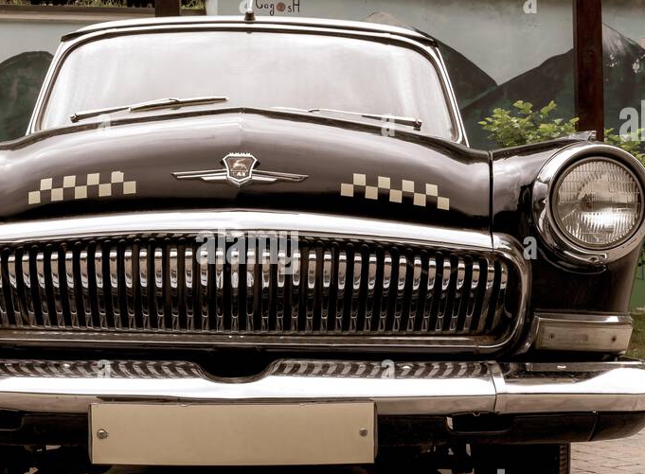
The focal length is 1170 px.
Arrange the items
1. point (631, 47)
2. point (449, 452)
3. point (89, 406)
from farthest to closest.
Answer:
point (631, 47) → point (449, 452) → point (89, 406)

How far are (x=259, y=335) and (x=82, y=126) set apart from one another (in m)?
1.00

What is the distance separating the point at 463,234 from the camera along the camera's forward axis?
2936 mm

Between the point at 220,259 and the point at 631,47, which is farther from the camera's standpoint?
the point at 631,47

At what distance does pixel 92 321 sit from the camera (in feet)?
9.18

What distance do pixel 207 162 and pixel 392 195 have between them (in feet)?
1.54

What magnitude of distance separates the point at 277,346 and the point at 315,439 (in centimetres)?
27

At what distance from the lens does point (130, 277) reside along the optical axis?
2793 millimetres

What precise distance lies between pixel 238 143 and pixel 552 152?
818 millimetres

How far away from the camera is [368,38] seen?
4.38 meters

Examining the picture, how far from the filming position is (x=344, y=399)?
2681 mm

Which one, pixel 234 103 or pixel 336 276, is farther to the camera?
pixel 234 103

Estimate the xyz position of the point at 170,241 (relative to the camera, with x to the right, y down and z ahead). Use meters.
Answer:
(-0.37, 0.01, 2.80)

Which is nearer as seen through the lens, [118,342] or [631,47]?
[118,342]

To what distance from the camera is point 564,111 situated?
13162 mm

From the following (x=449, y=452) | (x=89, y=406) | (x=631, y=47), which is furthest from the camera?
(x=631, y=47)

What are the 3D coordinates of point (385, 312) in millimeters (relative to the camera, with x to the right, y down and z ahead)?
(154, 185, 2860)

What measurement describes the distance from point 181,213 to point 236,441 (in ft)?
1.92

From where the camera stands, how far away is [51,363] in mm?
2763

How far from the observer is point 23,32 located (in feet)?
45.0

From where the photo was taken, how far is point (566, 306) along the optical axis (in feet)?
9.84

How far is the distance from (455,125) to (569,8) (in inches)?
375

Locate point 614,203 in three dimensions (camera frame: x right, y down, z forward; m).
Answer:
(0.74, -0.08, 3.05)
